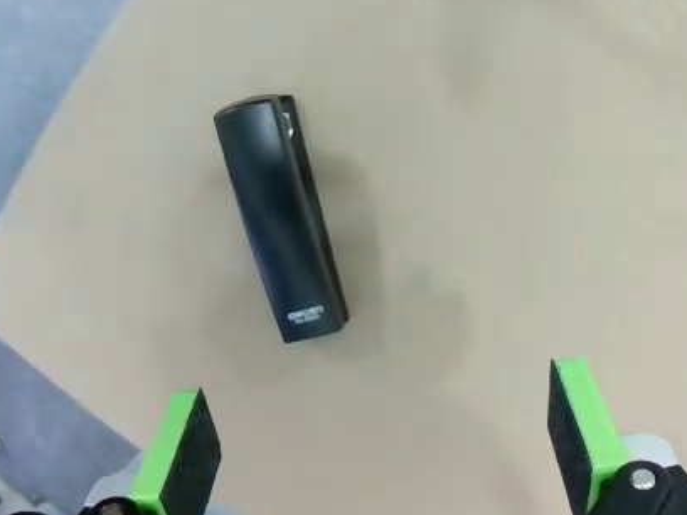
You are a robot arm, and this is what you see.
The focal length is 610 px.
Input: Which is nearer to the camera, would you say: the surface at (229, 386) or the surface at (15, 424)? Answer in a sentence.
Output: Of the surface at (229, 386) and the surface at (15, 424), the camera is closer to the surface at (229, 386).
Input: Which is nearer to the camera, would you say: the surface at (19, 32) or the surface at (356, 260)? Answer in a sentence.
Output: Out of the surface at (19, 32) and the surface at (356, 260), closest to the camera is the surface at (356, 260).
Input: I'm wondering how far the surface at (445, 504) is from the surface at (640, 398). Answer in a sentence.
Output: In the real scene, the surface at (640, 398) and the surface at (445, 504) are separated by 12.4 cm, point to point.
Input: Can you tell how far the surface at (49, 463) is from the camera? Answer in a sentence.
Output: The range from the camera to the surface at (49, 463) is 130.0 cm.
